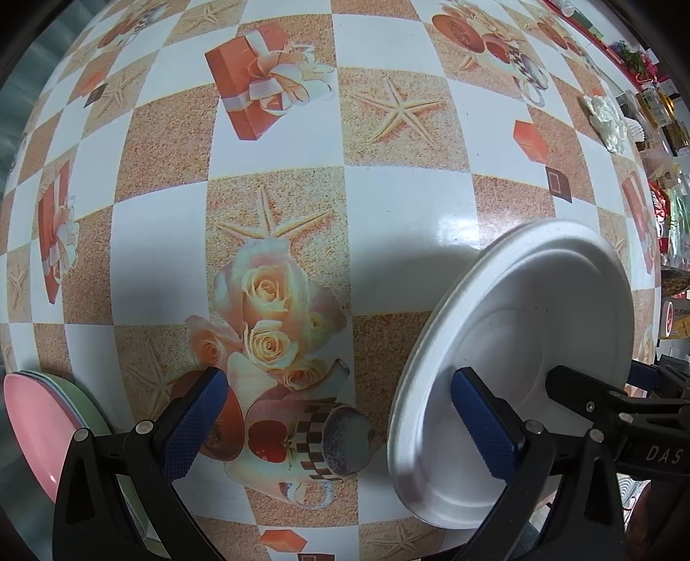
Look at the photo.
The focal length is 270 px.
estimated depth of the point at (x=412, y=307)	108 mm
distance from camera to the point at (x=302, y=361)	107 mm
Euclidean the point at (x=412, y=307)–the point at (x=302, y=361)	51 mm
